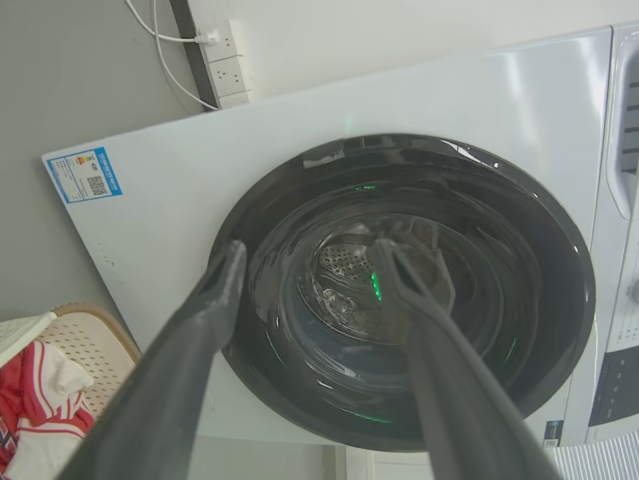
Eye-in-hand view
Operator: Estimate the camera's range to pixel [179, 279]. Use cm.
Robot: 51.9 centimetres.
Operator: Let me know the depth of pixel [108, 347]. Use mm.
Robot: Approximately 455 millimetres.
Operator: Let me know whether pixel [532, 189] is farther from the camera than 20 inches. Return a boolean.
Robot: false
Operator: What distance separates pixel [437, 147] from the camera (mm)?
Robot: Somewhere near 341 millimetres.
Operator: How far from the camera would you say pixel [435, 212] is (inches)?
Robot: Roughly 15.3 inches.
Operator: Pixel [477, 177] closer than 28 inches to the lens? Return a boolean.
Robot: true
